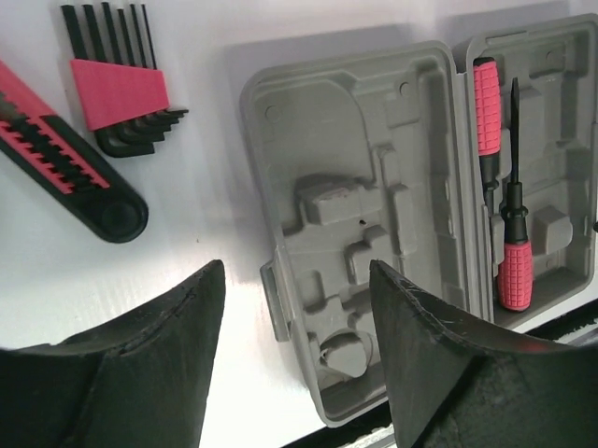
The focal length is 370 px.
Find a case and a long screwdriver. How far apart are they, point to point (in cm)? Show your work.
Case: pixel (362, 142), depth ≈ 20.2 cm
Long screwdriver: pixel (516, 271), depth ≈ 25.4 cm
Difference across the image ≈ 14.1 cm
Depth difference = 25.4 - 20.2 = 5.2 cm
Total distance = √(difference across the image² + depth difference²) = √(14.1² + 5.2²) = 15.0 cm
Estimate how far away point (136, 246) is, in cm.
17.4
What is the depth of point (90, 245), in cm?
16.6
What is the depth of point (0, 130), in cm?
13.5
